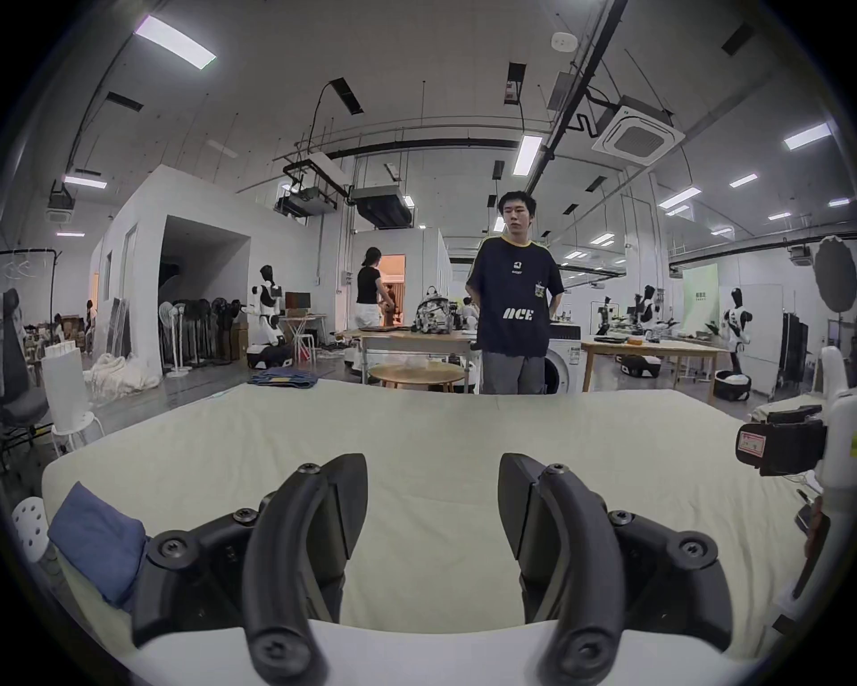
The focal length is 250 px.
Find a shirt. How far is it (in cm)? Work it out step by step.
Pixel: (510, 277)
Edge pixels: (467, 284), (548, 307)
Apparent size = sqrt((548 - 467)^2 + (307 - 284)^2) = 84 px
Physical size: about 45.7 cm
Depth = focal length * physical size / apparent size = 250 * 45.7 / 84 = 136.0 cm
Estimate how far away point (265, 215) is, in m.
4.10
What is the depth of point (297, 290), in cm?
530.7
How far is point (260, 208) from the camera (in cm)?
391.8
